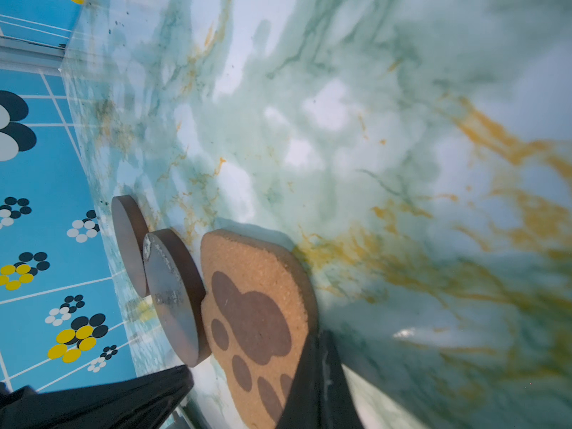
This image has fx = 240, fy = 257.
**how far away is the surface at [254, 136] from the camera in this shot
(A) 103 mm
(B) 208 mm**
(A) 103 mm

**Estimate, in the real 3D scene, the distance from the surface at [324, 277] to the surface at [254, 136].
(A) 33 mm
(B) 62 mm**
(B) 62 mm

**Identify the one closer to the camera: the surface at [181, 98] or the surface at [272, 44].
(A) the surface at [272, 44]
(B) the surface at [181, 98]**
(A) the surface at [272, 44]

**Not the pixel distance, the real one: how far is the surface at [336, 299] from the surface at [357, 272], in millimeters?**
16 mm

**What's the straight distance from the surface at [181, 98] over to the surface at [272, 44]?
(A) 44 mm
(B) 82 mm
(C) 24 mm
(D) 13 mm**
(B) 82 mm

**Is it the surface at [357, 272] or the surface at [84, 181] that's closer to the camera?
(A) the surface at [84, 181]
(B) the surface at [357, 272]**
(B) the surface at [357, 272]

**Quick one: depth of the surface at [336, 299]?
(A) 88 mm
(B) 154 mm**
(A) 88 mm

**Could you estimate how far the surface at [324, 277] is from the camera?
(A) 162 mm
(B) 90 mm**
(B) 90 mm

